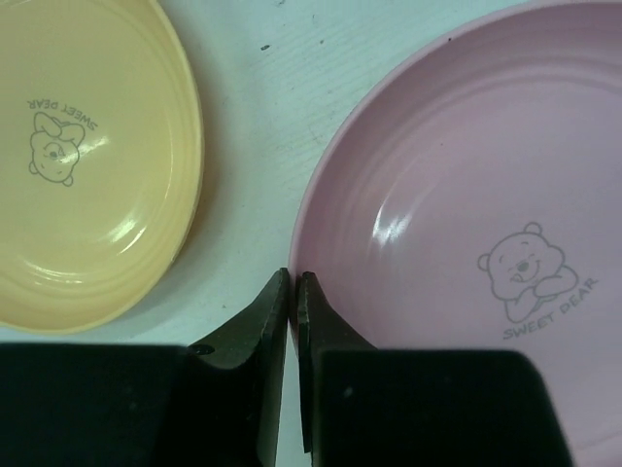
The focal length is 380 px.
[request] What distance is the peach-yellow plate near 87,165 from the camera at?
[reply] Around 207 millimetres.
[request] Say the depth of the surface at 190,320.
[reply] Around 212 millimetres.
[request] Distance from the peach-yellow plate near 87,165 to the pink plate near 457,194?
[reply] Around 192 millimetres.
